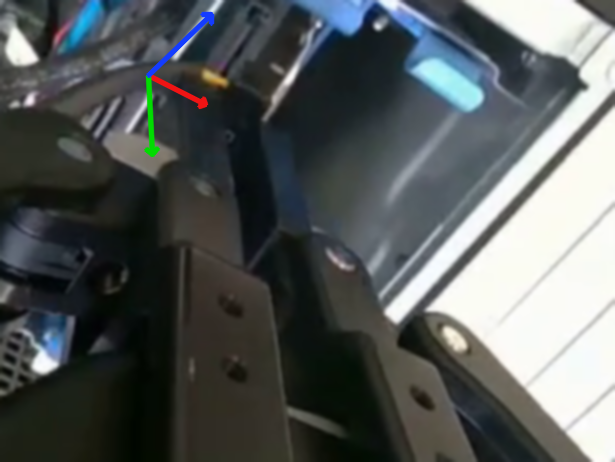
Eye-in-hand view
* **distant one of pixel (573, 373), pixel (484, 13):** pixel (573, 373)
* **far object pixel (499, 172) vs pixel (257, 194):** pixel (499, 172)
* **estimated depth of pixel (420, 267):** 19.3 cm
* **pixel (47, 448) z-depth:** 7.4 cm
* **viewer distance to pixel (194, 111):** 14.7 cm
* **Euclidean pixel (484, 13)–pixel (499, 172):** 3.9 cm
